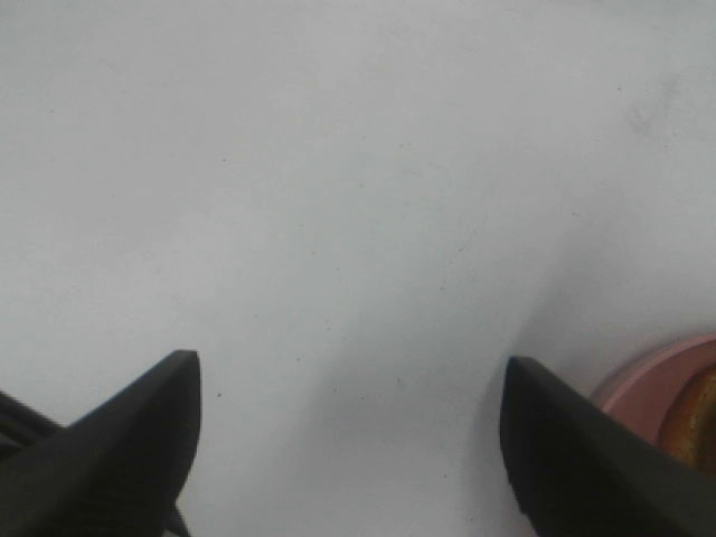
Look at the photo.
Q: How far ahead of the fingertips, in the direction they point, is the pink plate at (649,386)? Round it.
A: 12 cm
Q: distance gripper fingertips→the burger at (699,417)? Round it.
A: 20 cm
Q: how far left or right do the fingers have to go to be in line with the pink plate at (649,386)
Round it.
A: 14 cm right
